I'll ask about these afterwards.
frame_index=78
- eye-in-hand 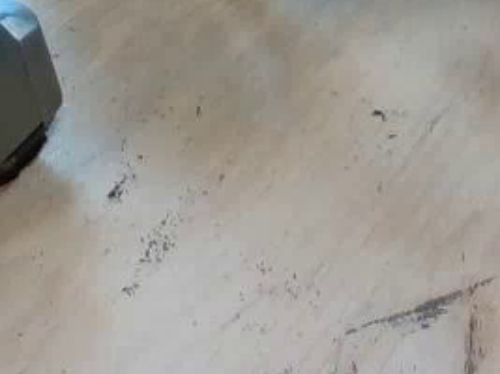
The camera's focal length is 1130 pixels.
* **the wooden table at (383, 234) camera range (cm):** 42.2
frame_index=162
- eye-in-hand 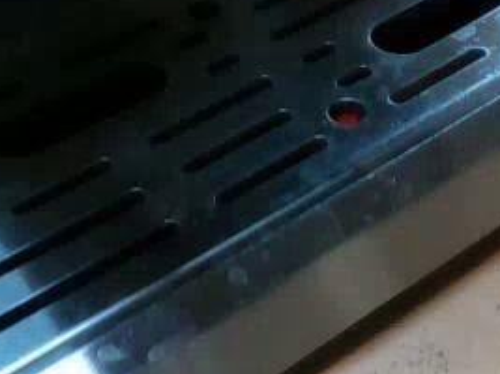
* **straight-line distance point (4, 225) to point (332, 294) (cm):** 8.4
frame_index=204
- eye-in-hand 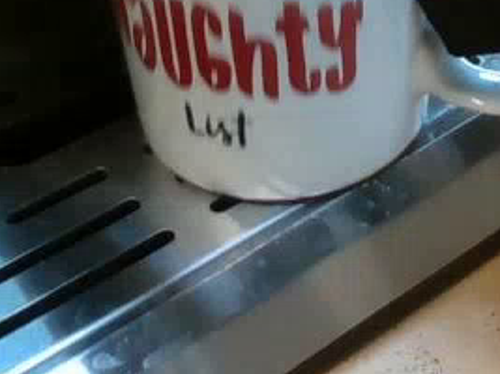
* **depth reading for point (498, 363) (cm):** 31.8
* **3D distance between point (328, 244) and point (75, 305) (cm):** 6.4
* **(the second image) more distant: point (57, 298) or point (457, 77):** point (457, 77)
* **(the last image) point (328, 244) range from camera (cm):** 28.6
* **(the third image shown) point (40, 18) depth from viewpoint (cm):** 34.5
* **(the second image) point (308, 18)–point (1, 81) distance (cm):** 9.4
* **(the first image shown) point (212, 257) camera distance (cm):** 40.4
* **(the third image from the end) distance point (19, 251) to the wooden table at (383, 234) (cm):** 13.2
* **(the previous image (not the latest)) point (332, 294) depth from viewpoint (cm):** 28.8
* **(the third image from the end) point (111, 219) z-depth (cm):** 41.2
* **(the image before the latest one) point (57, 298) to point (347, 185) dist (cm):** 7.8
